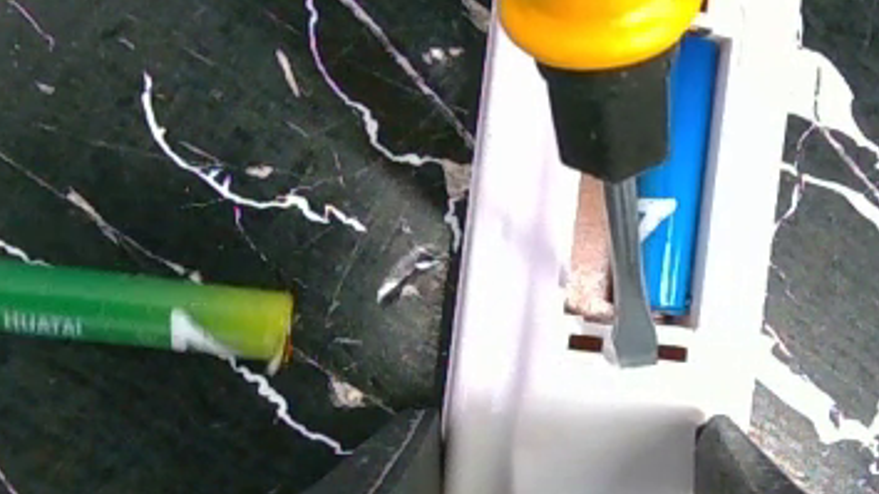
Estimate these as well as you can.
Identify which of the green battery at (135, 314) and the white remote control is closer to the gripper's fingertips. white remote control
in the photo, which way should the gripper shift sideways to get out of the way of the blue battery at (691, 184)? left
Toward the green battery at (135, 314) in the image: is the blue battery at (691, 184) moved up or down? down
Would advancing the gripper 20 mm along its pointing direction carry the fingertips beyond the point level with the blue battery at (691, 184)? No.
